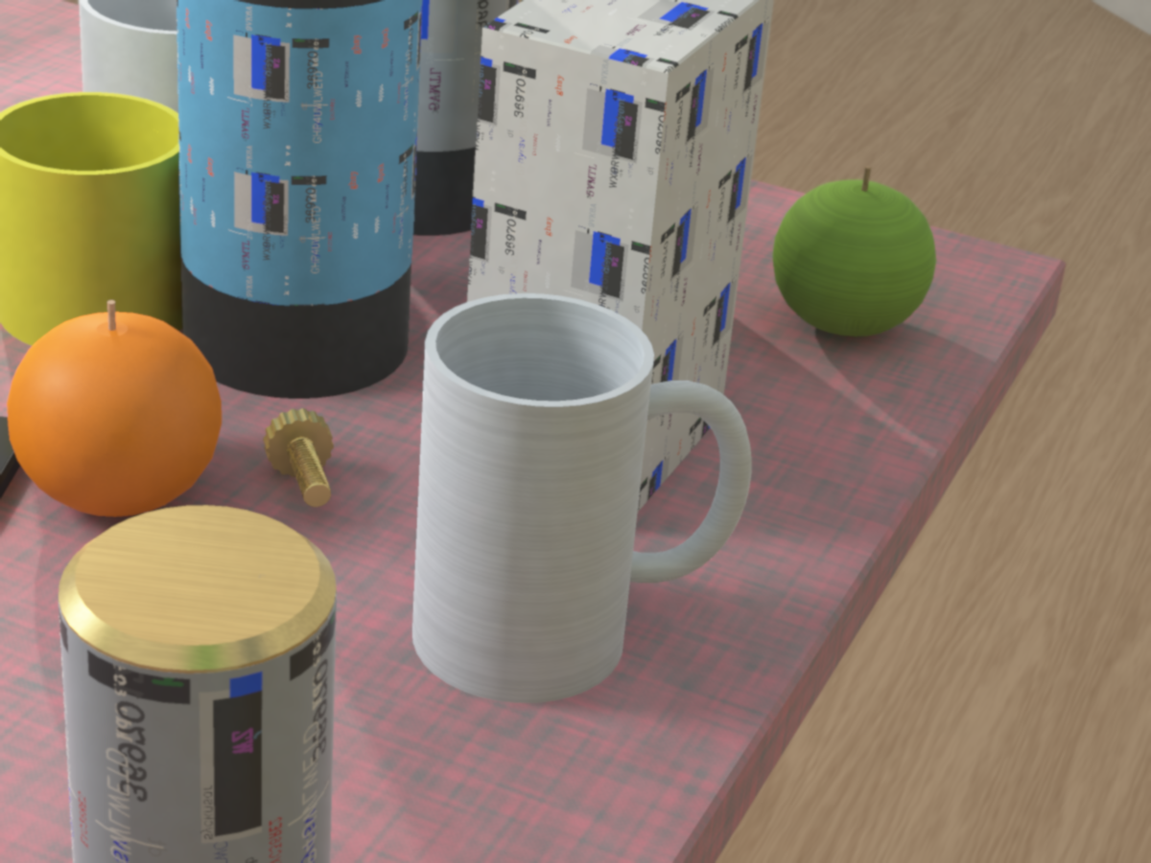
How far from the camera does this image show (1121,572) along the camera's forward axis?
2410 mm

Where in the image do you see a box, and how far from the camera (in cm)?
[623,174], 71.8 cm

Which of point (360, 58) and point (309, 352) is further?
point (309, 352)

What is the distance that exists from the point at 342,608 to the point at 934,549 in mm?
1750

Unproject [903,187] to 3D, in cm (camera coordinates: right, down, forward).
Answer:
(46.9, -35.0, 321.4)

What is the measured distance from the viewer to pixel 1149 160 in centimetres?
336.2

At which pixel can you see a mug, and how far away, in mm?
(546, 493), 659 mm

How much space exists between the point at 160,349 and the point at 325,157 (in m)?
0.099

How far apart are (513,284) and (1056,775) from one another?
1.482 meters

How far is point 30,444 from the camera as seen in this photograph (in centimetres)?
73.9

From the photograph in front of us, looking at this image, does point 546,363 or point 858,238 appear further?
point 858,238

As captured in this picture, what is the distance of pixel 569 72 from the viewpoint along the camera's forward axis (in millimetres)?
710

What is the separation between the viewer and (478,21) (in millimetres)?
926

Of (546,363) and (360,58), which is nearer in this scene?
(546,363)

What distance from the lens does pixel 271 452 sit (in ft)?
2.596

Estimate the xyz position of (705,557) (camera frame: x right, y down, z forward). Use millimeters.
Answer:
(42, 40, 719)

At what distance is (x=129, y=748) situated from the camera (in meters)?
0.527

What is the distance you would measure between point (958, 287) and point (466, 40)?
0.773ft

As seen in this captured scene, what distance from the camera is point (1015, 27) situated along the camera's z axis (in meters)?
3.802
